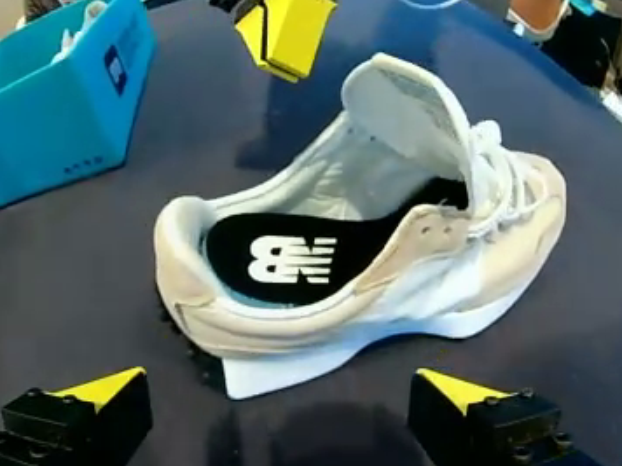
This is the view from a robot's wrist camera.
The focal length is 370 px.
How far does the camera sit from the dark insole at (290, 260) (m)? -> The distance between the lens and the dark insole at (290, 260) is 0.184 m.
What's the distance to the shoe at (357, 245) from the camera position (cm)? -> The shoe at (357, 245) is at a depth of 20.5 cm.
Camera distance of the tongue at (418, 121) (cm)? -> Along the camera's viewing axis, the tongue at (418, 121) is 16.7 cm out.
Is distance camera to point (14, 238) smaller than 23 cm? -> nope
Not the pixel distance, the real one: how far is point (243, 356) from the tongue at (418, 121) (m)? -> Taking depth into account, point (243, 356) and the tongue at (418, 121) are 0.148 m apart.
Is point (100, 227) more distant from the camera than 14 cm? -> yep
